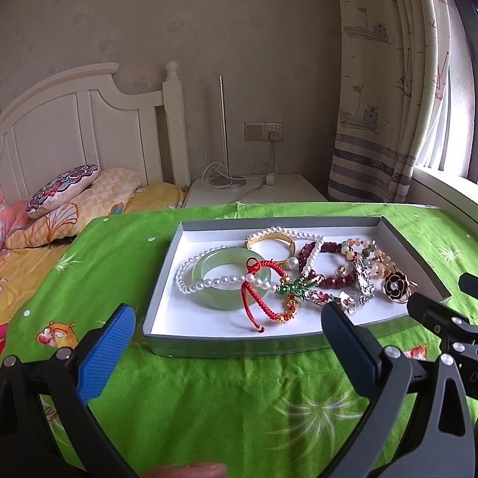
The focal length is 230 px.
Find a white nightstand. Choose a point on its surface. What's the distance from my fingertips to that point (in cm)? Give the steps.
Where the fingertips would meet: pixel (227, 301), depth: about 13.1 cm
White nightstand: pixel (291, 188), depth: about 85.7 cm
Ahead = object depth - fingertip depth = 85.7 - 13.1 = 72.6 cm
Right of the fingertips: about 25.2 cm
Down from the fingertips: about -24.8 cm
Straight-line distance = sqrt(ahead^2 + right^2 + down^2) = sqrt(72.6^2 + 25.2^2 + (-24.8)^2) = 80.8 cm
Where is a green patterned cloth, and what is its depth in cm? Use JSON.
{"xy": [279, 417], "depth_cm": 11.6}
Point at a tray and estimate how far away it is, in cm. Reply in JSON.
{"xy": [178, 327], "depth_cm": 18.5}
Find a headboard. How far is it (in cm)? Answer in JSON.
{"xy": [72, 120], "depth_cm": 79.2}
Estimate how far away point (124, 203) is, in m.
0.787
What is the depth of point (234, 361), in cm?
15.7
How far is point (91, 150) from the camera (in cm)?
88.7
